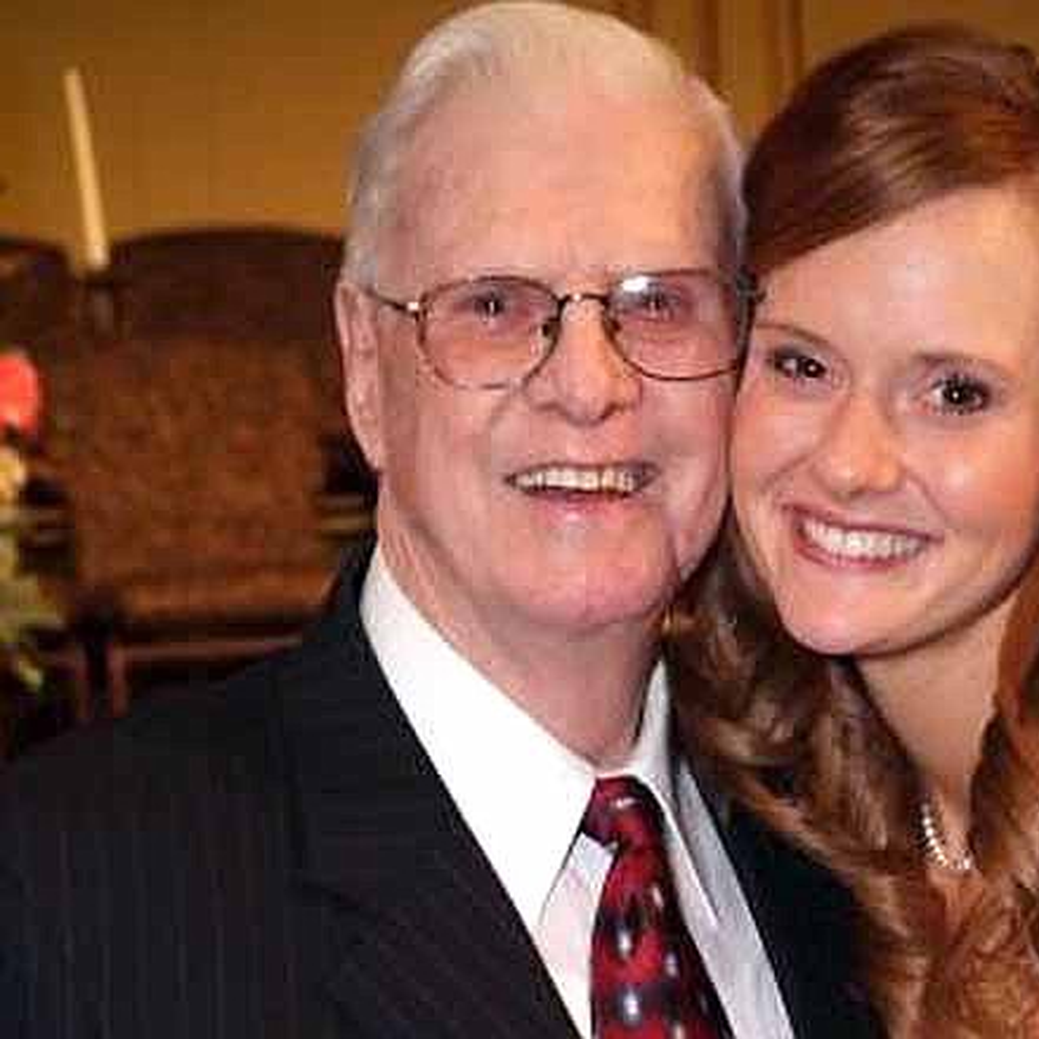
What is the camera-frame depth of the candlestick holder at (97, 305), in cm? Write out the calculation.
Edge pixels: (93, 267), (104, 338)
Real size parallel to the image plane ≈ 16.5 cm
Apparent size = sqrt((104 - 93)^2 + (338 - 267)^2) = 72 px
Focal length ≈ 3080 px
Distance from the camera = focal length * real size / apparent size = 3080 * 16.5 / 72 = 705.8 cm
